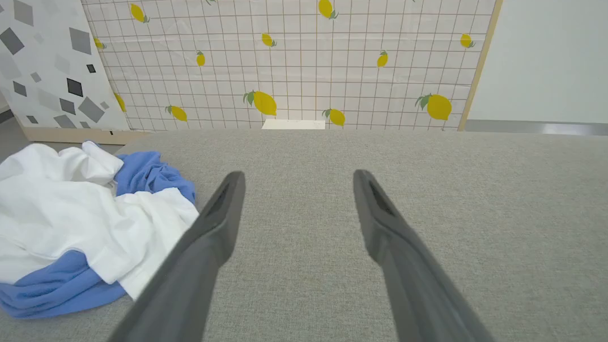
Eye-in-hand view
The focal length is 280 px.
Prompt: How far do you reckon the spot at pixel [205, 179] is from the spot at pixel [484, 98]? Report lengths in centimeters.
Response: 114.3 centimeters

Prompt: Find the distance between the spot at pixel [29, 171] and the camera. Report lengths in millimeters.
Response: 240 millimeters

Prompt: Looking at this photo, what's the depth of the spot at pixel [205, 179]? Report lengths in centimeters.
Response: 34.9 centimeters

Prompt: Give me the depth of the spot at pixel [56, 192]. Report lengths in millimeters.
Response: 235 millimeters

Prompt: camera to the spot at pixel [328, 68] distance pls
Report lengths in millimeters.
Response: 885 millimeters

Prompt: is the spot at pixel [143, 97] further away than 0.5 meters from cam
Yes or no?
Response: yes

